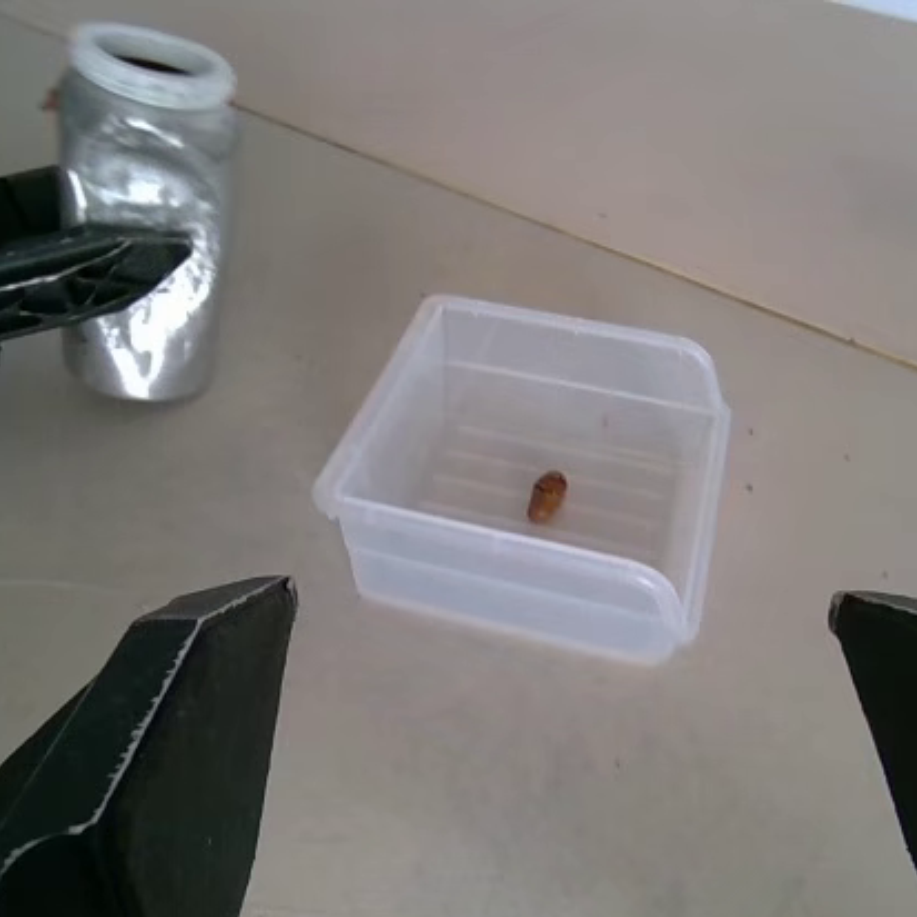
[request] Quick check: the box seen at (491, 398) wider than 2.6 in? Write 1 for yes and 0 for no.
[reply] 1
[request] The box seen at (491, 398) — depth? Give it in inches. Tell me briefly.
[reply] The depth of the box seen at (491, 398) is 13 in.
